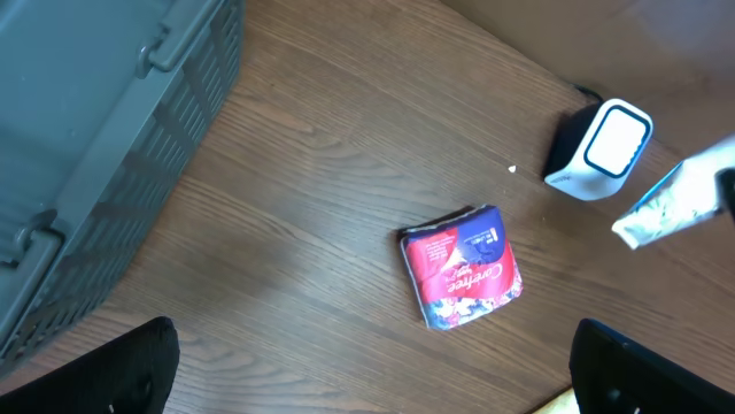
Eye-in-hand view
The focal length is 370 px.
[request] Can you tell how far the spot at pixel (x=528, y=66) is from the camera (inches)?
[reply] around 22.4 inches
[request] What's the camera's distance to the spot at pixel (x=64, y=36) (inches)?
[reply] around 11.8 inches
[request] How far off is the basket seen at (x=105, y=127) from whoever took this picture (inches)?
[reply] around 9.0 inches
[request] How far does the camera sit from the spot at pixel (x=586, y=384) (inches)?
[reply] around 3.2 inches
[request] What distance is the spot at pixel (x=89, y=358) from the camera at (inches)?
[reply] around 2.8 inches
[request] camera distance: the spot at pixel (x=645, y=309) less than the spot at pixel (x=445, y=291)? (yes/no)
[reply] no
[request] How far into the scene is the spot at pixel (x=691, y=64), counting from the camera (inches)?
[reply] around 18.3 inches
